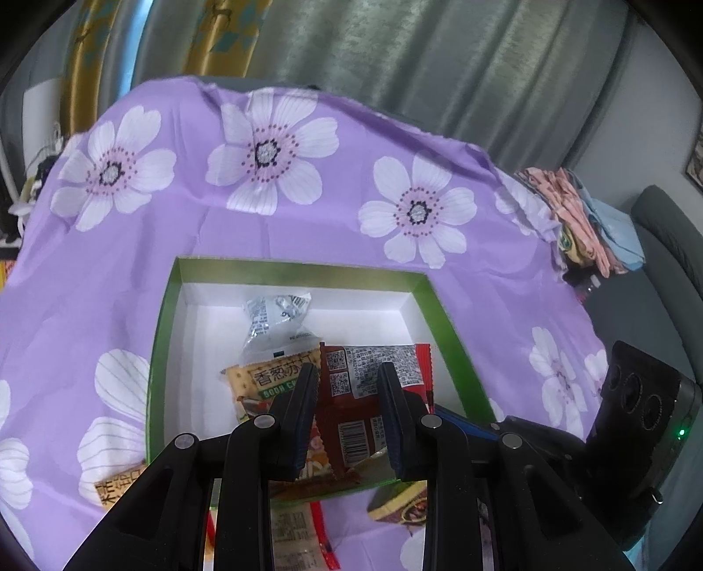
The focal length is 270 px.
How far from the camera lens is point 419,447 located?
69mm

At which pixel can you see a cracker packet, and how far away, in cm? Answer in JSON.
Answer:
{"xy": [273, 380], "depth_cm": 21.8}

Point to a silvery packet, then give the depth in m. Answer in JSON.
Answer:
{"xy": [275, 320], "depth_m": 0.222}

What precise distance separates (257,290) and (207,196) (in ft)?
0.85

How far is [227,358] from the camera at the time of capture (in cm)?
23.2

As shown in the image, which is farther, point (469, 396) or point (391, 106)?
point (391, 106)

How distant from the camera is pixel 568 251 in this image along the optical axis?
0.53 m

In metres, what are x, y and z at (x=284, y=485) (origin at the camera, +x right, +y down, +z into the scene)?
(-0.042, 0.119, 0.141)

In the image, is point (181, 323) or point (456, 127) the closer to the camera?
point (181, 323)

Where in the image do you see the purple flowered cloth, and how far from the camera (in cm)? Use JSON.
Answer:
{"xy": [307, 211], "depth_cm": 44.6}

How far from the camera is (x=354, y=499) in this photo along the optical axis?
0.603 ft

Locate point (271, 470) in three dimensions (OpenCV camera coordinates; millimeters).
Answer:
(-21, 47, 62)

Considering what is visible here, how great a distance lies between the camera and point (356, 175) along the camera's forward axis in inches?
16.99

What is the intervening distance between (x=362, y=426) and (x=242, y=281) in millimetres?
186

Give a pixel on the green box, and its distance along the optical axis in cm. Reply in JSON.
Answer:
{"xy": [289, 269], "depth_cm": 24.9}

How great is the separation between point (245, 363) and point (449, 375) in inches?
7.86

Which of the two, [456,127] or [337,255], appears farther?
[456,127]

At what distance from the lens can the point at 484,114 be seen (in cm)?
75.6

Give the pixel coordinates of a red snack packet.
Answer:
(374, 395)

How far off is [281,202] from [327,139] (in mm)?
133

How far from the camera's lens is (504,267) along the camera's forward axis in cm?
50.7

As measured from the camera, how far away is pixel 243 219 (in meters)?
0.37
